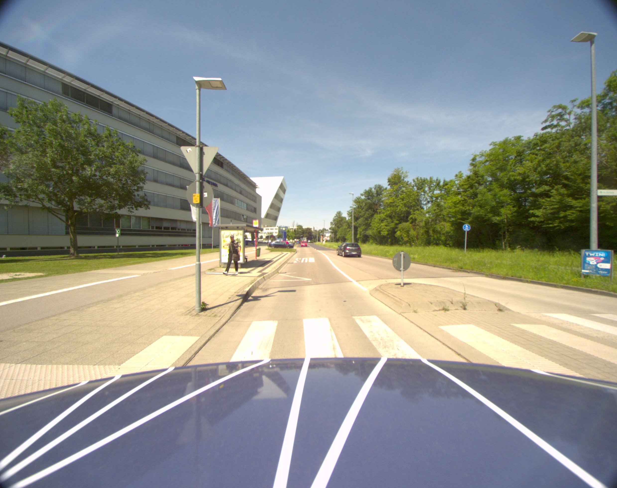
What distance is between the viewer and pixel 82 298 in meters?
6.14

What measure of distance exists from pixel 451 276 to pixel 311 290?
7.74 m

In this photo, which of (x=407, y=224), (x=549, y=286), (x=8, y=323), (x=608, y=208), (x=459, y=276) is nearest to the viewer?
(x=8, y=323)

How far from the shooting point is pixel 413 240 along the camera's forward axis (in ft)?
132

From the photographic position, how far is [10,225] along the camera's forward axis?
20363 mm

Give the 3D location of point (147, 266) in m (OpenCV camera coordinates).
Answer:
(-9.49, 1.33, 13.35)

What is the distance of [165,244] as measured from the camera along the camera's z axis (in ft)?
108

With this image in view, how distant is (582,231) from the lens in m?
15.6

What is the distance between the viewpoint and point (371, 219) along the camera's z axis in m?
65.0

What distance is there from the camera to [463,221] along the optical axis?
911 inches

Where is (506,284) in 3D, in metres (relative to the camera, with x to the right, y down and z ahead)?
(8.21, 1.66, 9.40)

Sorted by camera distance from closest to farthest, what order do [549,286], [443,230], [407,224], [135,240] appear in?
1. [549,286]
2. [135,240]
3. [443,230]
4. [407,224]

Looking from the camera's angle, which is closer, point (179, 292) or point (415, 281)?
point (179, 292)

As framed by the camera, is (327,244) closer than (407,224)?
No

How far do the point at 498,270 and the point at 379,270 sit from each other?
5.55 meters

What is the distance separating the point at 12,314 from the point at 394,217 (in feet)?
154

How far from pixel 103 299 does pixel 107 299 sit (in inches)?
7.2

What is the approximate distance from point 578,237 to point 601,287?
13.9 m

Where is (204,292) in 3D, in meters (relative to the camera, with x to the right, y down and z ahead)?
(-3.25, 1.50, 7.03)

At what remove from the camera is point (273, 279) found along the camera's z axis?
10879mm

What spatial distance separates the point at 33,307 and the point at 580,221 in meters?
26.5

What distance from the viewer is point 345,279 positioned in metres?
10.1

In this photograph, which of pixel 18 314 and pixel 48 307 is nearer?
pixel 18 314
